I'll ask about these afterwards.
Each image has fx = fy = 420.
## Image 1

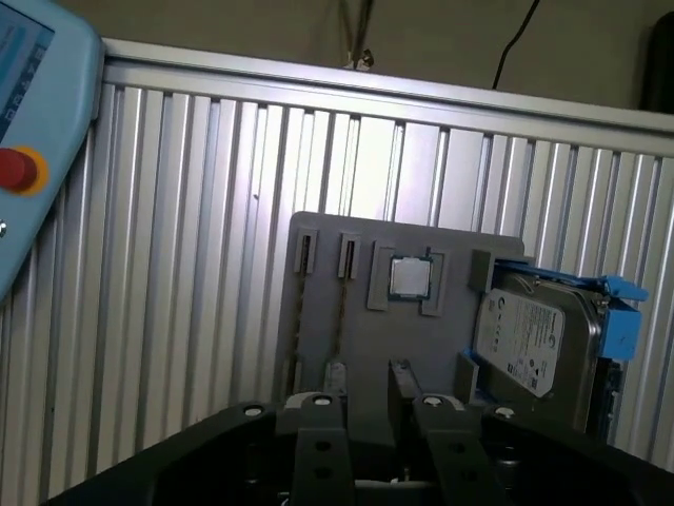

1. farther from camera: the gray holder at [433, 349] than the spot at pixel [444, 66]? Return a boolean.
False
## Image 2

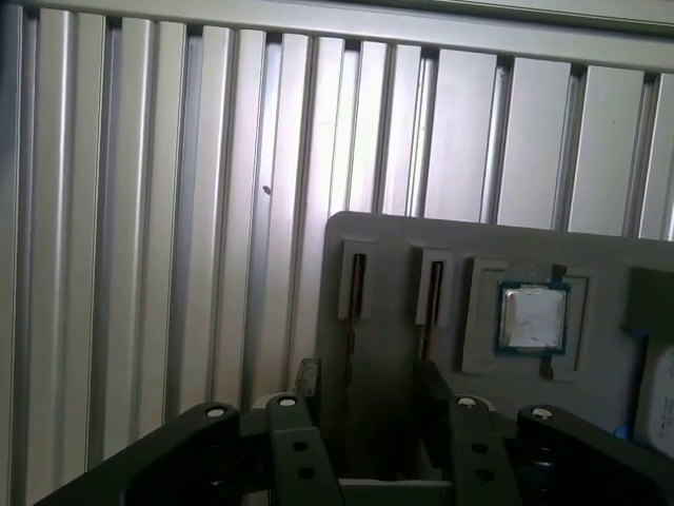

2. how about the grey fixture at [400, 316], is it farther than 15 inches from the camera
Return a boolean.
False
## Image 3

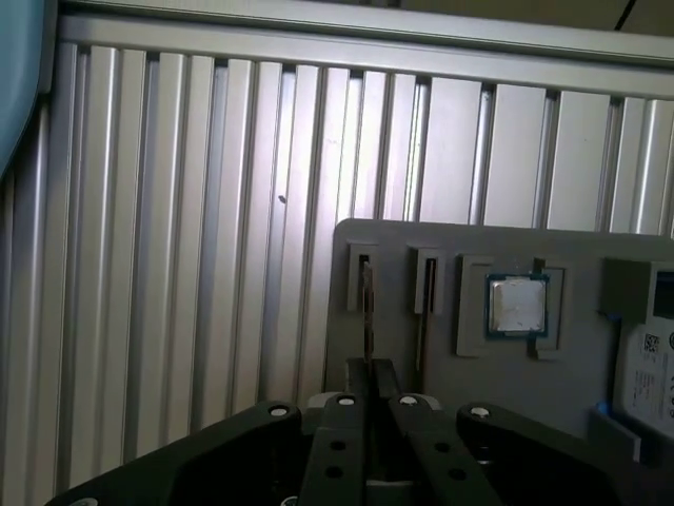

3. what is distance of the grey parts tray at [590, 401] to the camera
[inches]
9.8
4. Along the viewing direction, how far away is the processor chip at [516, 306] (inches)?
9.1
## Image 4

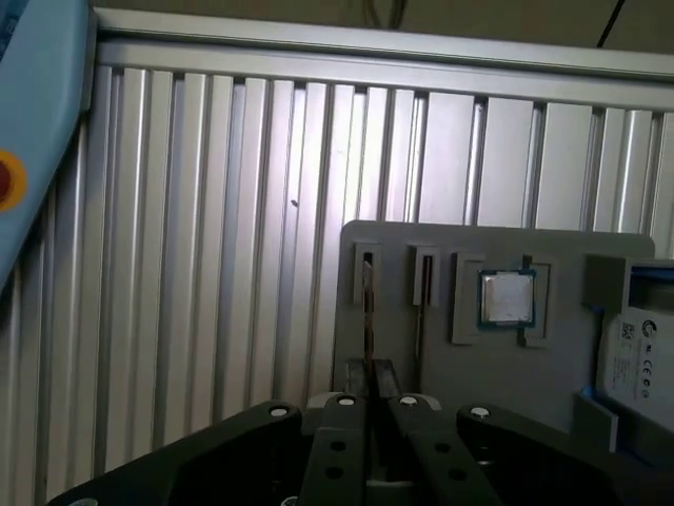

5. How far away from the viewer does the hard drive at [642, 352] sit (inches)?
9.0
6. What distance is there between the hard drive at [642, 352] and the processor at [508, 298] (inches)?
3.0
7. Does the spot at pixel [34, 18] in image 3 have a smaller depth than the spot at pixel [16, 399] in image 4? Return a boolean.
True
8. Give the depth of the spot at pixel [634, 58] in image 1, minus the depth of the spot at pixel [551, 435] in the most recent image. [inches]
38.5
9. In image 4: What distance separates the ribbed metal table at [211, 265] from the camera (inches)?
10.9
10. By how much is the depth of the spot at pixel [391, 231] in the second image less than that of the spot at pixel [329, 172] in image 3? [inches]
1.5
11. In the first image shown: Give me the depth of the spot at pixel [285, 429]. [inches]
4.0
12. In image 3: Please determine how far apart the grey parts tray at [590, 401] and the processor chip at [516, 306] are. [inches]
3.2
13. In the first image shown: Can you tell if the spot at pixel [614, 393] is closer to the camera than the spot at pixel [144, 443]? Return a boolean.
True
